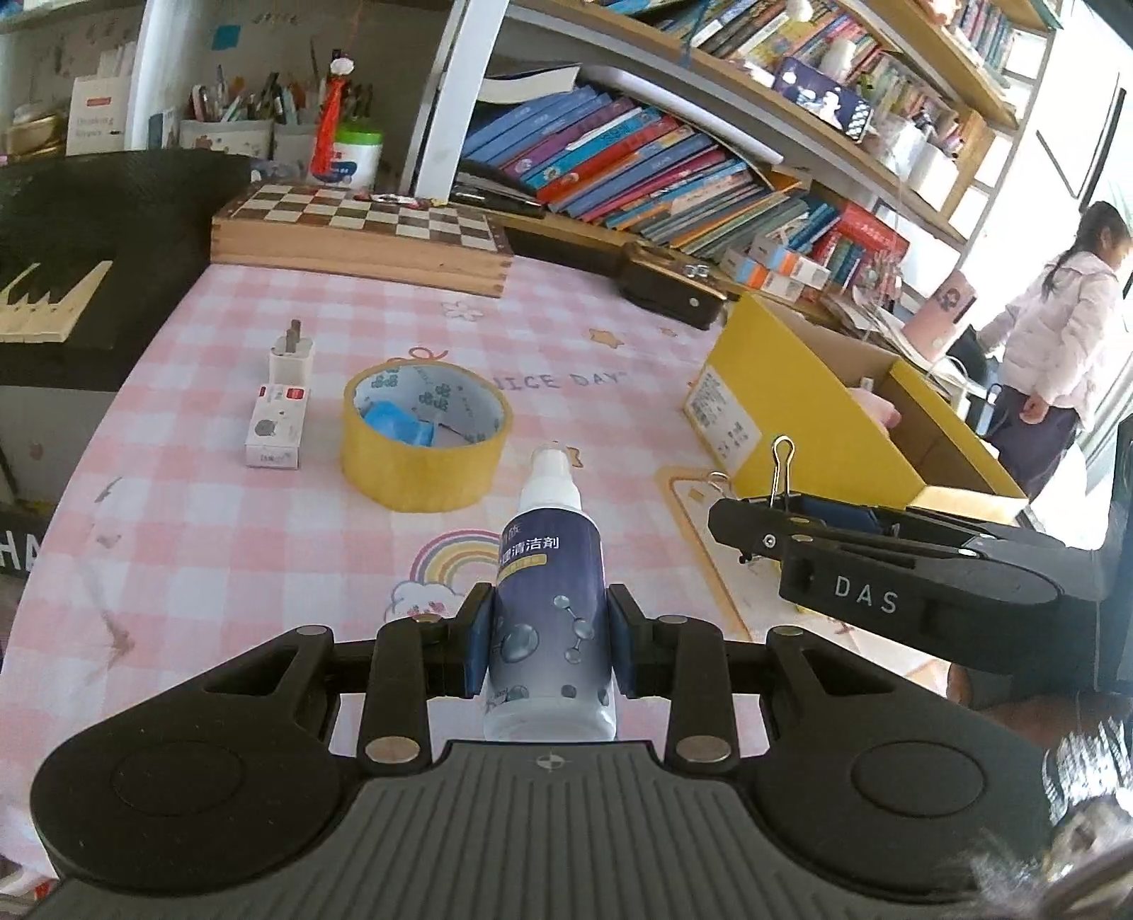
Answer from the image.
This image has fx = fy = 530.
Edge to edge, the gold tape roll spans 8.3 cm.
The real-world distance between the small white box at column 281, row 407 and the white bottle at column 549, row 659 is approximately 23.0 cm.
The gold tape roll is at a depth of 25.5 cm.
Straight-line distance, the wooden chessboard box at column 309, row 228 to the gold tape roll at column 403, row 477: 29.5 cm.
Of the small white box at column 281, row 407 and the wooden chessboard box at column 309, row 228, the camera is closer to the small white box.
